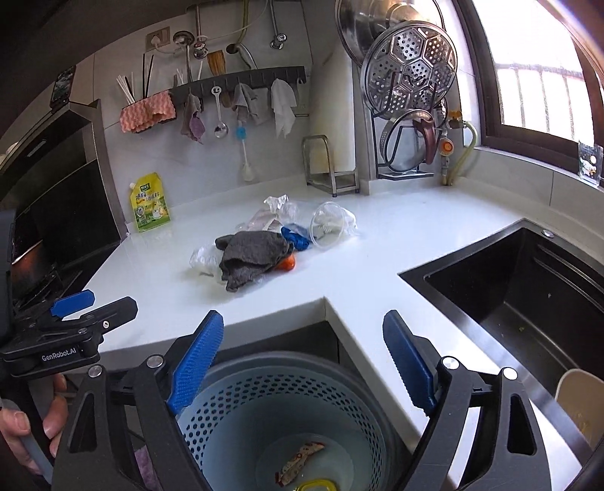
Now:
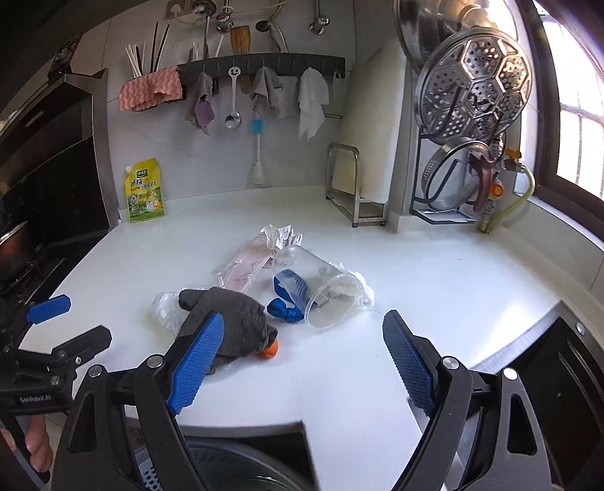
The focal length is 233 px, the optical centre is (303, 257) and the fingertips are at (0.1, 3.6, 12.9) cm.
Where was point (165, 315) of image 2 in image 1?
[205, 260]
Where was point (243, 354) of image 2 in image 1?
[273, 261]
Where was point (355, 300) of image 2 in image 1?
[344, 230]
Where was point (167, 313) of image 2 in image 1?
[206, 257]
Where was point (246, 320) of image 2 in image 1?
[270, 241]
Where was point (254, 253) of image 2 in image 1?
[260, 220]
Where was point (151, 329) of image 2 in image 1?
[189, 279]
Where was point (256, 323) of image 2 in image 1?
[278, 240]
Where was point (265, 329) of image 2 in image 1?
[285, 241]
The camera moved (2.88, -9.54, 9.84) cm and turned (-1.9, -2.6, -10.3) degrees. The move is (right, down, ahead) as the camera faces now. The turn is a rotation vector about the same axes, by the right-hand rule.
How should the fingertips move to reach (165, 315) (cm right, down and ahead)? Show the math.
Match in image 1: (205, 260)
Lens distortion: too large to triangulate
Estimated depth ≈ 21.9 cm
Right of the camera ≈ -15.2 cm
Down from the camera ≈ 6.5 cm
Offset = (right, down, depth) - fingertips = (-15.2, 6.5, 21.9) - (0.1, 3.6, 12.9) = (-15.3, 2.9, 9.0) cm
If I closed now, would that point be between the fingertips? no
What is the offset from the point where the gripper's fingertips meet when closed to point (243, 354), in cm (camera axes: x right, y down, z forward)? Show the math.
Match in image 1: (273, 261)
Lens distortion: too large to triangulate
Estimated depth ≈ 18.7 cm
Right of the camera ≈ -5.3 cm
Down from the camera ≈ 8.5 cm
Offset = (right, down, depth) - fingertips = (-5.3, 8.5, 18.7) - (0.1, 3.6, 12.9) = (-5.4, 4.9, 5.8) cm
If I closed now, would that point be between the fingertips? no
